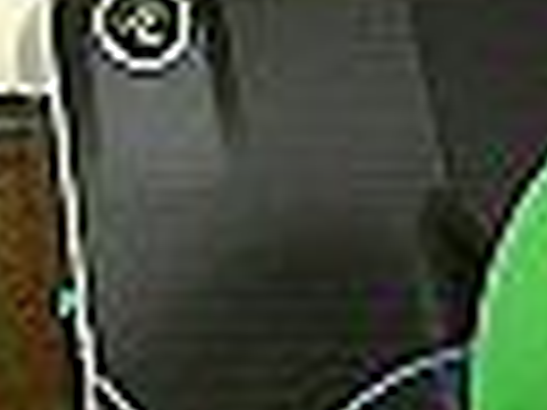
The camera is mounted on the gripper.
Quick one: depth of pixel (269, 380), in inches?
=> About 17.0in.
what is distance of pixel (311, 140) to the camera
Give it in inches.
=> About 18.4in.
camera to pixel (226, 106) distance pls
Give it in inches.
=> About 18.4in.
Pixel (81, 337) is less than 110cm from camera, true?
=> Yes.
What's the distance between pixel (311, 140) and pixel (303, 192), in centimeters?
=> About 3.2cm.
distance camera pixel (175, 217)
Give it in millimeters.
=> About 449mm.
